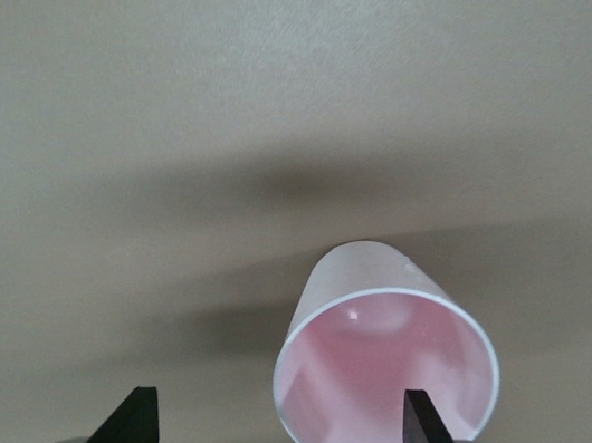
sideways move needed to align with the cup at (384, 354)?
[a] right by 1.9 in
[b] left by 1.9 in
a
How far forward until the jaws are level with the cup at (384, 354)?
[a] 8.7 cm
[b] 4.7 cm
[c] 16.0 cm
b
